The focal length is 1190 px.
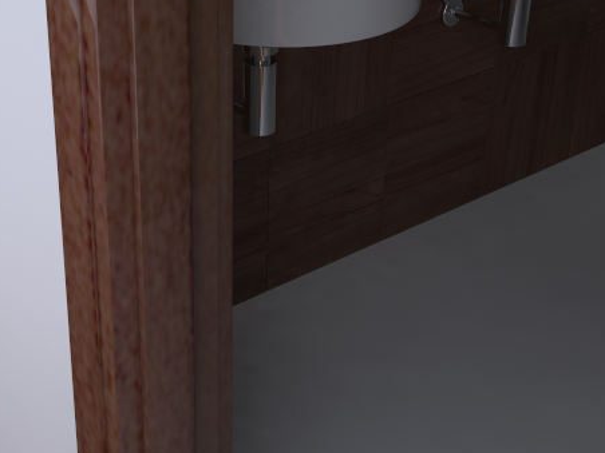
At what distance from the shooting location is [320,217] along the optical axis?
7.87 ft

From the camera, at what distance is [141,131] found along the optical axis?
1.07m

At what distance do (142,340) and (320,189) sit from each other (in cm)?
121

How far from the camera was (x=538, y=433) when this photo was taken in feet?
6.69

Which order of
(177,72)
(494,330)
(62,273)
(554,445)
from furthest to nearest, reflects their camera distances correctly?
1. (494,330)
2. (554,445)
3. (62,273)
4. (177,72)

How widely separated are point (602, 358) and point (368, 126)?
24.2 inches

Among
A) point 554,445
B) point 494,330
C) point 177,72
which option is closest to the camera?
point 177,72

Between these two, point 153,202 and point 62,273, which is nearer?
point 153,202

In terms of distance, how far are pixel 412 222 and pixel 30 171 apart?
1.42 m

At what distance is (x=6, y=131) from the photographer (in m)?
1.32

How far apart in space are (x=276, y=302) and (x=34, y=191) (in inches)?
42.5

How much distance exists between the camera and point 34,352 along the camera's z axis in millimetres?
1453

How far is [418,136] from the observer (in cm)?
251

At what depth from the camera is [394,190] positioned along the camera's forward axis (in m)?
2.53

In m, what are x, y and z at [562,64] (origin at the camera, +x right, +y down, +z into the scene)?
(0.59, -0.37, 2.77)

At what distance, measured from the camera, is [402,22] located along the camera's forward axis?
5.58 ft

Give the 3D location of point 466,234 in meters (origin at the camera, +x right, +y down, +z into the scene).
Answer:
(0.35, 0.02, 2.61)

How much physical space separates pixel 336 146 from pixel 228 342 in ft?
3.53

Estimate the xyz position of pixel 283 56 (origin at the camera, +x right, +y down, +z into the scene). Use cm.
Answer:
(-4, -31, 215)

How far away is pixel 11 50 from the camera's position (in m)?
1.25

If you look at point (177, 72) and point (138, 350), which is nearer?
point (177, 72)

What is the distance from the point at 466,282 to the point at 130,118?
4.81 feet

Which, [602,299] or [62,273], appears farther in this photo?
[602,299]
